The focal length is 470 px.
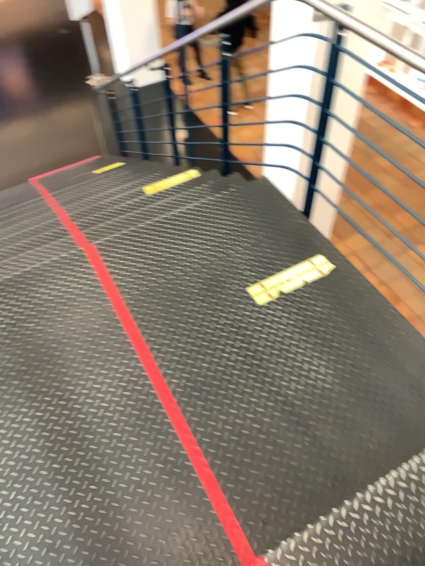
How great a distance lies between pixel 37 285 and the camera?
220 cm

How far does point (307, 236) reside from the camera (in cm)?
224

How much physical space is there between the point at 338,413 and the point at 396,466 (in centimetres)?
26

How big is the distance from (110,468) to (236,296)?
86cm

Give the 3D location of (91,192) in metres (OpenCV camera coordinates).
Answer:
(-0.94, -0.66, 3.66)

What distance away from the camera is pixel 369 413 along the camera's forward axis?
170 centimetres

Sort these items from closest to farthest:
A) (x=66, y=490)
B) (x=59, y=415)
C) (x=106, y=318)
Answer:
(x=66, y=490) → (x=59, y=415) → (x=106, y=318)

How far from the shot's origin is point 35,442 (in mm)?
1682

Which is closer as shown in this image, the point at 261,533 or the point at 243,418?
the point at 261,533

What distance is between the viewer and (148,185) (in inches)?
133

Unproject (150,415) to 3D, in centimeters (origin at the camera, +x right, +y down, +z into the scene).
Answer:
(-22, 51, 173)

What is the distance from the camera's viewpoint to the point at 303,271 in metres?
2.13

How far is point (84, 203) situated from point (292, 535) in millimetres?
2508

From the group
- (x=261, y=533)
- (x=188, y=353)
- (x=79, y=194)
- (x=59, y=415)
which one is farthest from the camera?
(x=79, y=194)

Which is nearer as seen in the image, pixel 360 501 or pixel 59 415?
pixel 360 501

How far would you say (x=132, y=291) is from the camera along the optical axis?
2.10 metres

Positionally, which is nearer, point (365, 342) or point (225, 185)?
point (365, 342)

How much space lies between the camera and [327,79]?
1.94 metres

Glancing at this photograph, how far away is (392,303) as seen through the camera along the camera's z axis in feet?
6.53

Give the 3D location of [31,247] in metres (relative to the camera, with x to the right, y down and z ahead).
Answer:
(-1.09, -0.18, 2.85)

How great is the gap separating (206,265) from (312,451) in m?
0.94

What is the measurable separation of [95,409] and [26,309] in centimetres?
62

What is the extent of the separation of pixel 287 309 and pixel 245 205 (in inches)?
26.3
